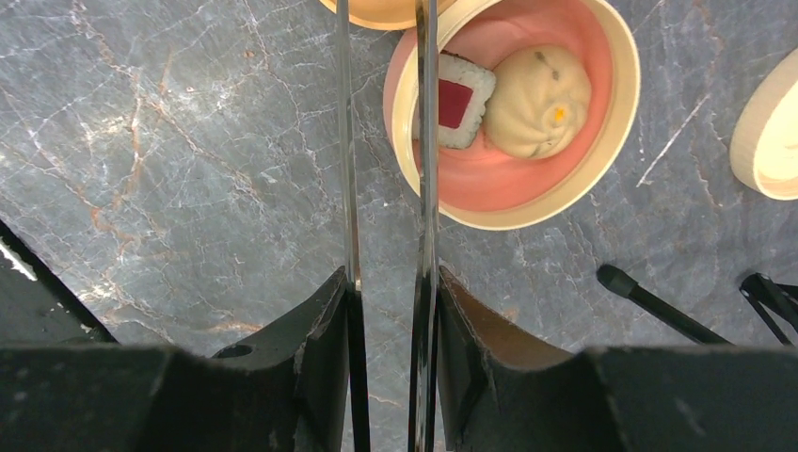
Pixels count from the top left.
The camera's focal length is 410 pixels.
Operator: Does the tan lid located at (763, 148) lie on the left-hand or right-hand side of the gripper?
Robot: Right.
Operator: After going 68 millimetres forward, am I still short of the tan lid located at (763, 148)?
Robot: Yes.
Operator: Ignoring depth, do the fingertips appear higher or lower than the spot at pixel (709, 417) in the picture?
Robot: Higher.
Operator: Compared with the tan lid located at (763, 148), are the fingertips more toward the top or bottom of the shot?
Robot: Bottom.
